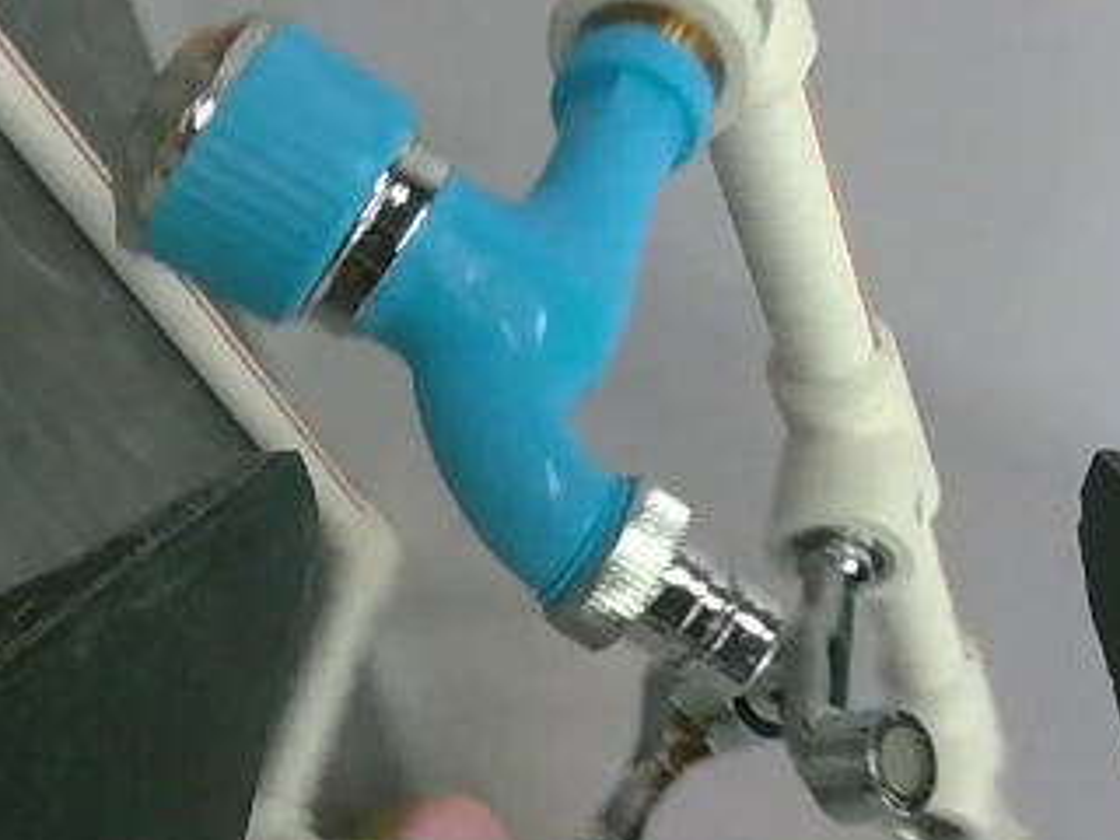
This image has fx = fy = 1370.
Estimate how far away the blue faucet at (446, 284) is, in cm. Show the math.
True size ≈ 6.9 cm
Opposite edges: (122, 220), (626, 320)
Size in pixels = √((626 - 122)² + (320 - 220)²) = 514 px
Depth = focal length × true size / size in pixels = 1370 × 6.9 / 514 = 18.4 cm
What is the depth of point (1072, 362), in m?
0.677
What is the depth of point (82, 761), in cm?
9.6
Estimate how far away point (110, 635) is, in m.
0.100
